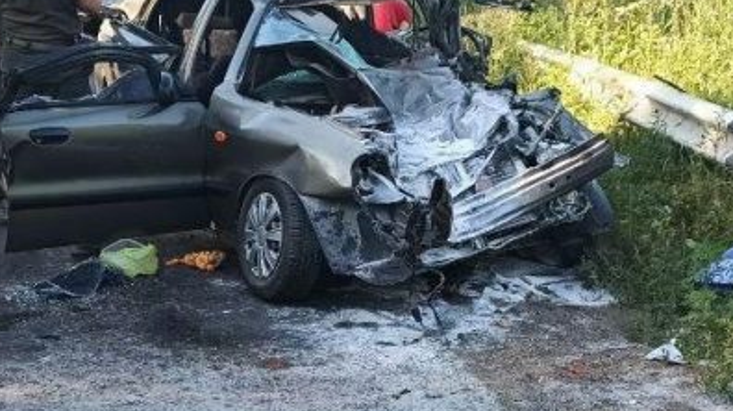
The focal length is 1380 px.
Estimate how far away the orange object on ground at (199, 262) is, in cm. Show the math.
Opposite edges: (165, 261), (225, 261)
Actual size ≈ 29.9 cm
Size in pixels = 225 − 165 = 60 px
Depth = focal length × actual size ÷ size in pixels = 1380 × 29.9 ÷ 60 = 687.7 cm
